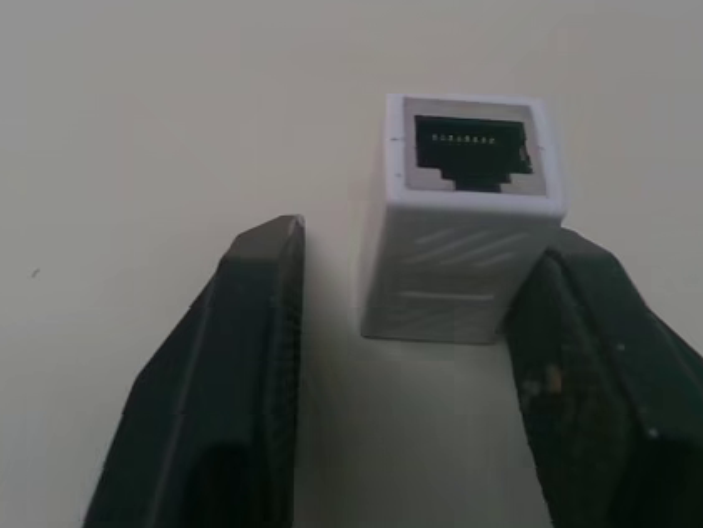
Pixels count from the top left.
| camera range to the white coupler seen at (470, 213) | 7.2 cm |
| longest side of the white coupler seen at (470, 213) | 3.4 cm |
